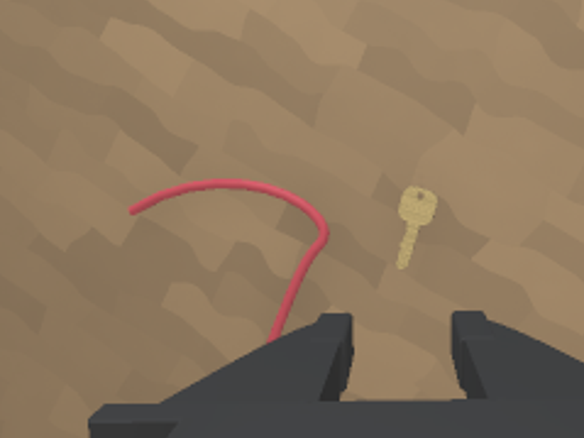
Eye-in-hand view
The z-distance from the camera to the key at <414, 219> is twenty-six centimetres.
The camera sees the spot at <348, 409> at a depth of eight centimetres.
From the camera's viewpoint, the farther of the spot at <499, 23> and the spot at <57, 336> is the spot at <57, 336>.
